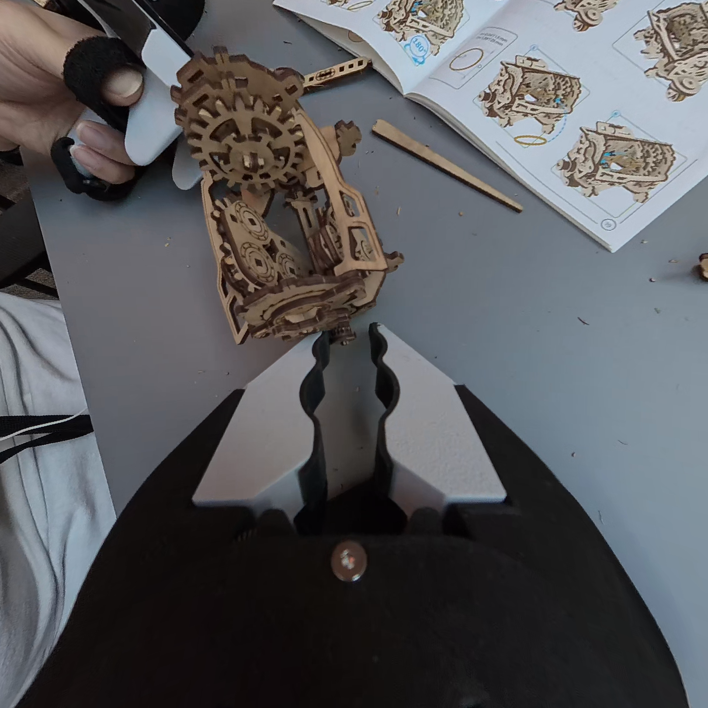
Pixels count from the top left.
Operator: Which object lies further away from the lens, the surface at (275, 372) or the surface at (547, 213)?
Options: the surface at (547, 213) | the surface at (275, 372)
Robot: the surface at (547, 213)
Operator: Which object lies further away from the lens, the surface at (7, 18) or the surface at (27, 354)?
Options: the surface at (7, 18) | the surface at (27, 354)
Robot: the surface at (27, 354)
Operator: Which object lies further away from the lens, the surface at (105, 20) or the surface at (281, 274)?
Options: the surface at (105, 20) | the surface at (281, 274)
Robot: the surface at (105, 20)
